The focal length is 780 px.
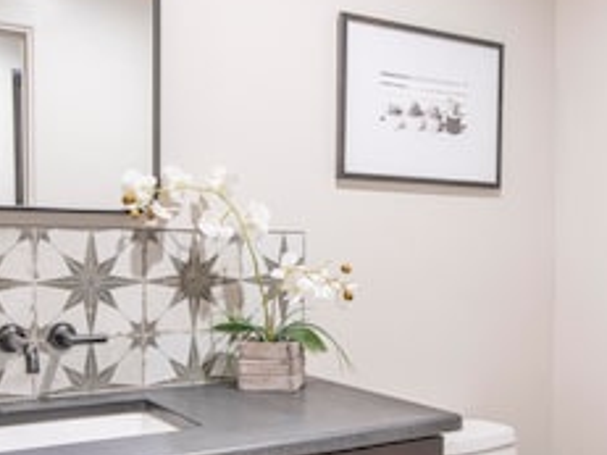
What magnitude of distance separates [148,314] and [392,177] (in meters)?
0.76

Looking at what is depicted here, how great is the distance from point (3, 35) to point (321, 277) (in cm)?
82

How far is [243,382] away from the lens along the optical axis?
1.68m

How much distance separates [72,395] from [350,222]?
0.81 metres

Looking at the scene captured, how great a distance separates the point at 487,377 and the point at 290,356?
0.80 metres

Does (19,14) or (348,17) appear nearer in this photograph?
(19,14)

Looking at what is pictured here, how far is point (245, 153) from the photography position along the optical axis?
6.12 feet

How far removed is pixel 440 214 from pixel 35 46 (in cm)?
112

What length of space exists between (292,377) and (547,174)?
1164 mm

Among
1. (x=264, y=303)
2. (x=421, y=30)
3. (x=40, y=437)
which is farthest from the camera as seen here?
(x=421, y=30)

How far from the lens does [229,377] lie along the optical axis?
1.78 metres

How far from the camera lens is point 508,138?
2315mm

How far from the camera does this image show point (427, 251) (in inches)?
84.1

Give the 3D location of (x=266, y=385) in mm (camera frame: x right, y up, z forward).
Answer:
(-78, -342, 1671)

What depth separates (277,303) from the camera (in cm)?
184

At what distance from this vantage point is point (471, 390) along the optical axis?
7.19ft

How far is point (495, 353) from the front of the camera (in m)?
2.24

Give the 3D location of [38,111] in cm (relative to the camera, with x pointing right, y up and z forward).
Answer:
(-54, 23, 162)

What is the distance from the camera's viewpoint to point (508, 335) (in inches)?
89.6

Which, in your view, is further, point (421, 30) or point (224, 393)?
point (421, 30)

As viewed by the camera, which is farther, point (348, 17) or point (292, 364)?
point (348, 17)

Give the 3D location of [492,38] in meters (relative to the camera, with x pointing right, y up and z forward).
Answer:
(0.55, 0.54, 2.28)

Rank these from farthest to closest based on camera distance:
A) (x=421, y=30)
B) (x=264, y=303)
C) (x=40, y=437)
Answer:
(x=421, y=30), (x=264, y=303), (x=40, y=437)
